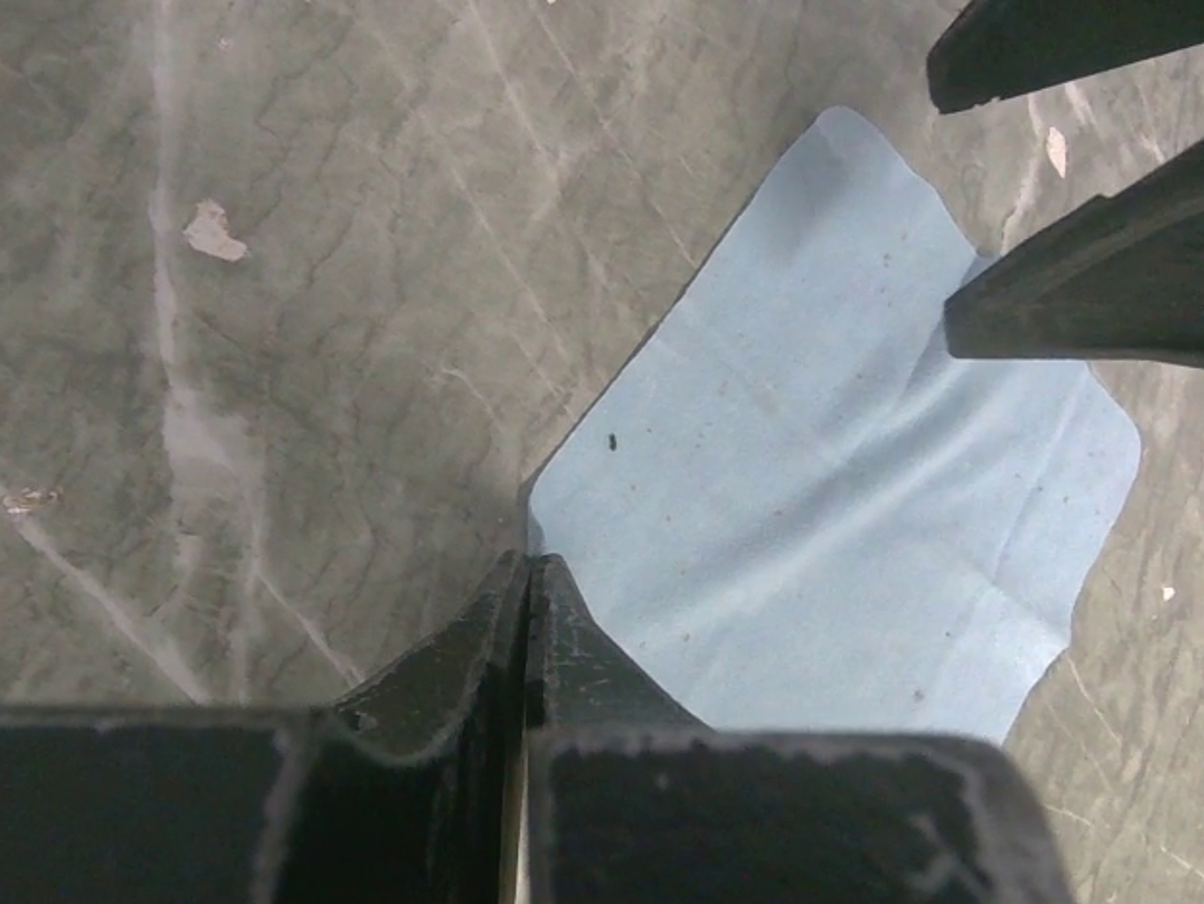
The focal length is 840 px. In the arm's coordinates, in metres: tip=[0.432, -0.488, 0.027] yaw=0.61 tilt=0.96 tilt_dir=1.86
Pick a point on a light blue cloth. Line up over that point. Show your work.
Light blue cloth: at (825, 538)
Going straight down, the gripper lands at: (522, 562)
Offset right in the image ≈ 0.070 m
Offset up in the image ≈ 0.002 m
Image right, in the arm's axes = (cos(yaw), sin(yaw)) = (cos(0.61), sin(0.61)) = (0.820, 0.573)
Image up, in the arm's axes = (-sin(yaw), cos(yaw)) = (-0.573, 0.820)
Move = offset right × image right + offset up × image up = 0.070 × (0.820, 0.573) + 0.002 × (-0.573, 0.820) = (0.056, 0.042) m
Target = tip + move = (0.432, -0.488) + (0.056, 0.042) = (0.488, -0.446) m
Distance to move = √(0.056² + 0.042²) = 0.070 m
Lined up already (within 0.02 m)? 0.070 ≥ 0.02, so no
